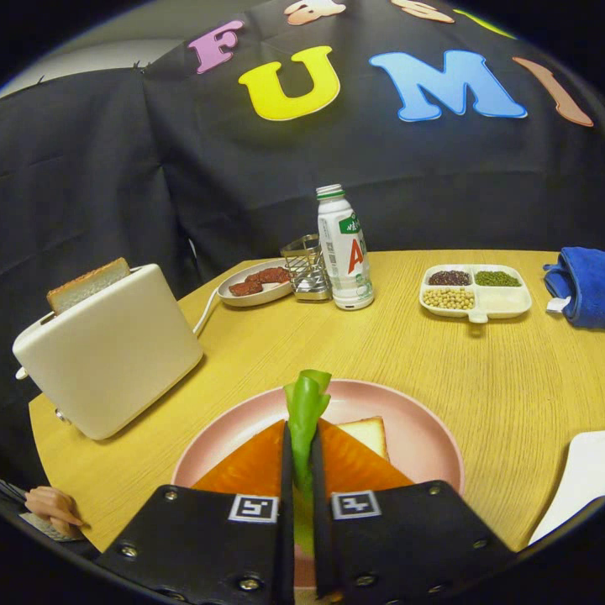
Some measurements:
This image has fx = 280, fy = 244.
| depth order the pink plate seen at <423, 452> vs the toaster seen at <107, 354> - farther | toaster |
| the bottle seen at <338, 221> camera distance (centimetres) | 14.4 |
| the bottle seen at <338, 221> width across (centimetres) | 2.5 |
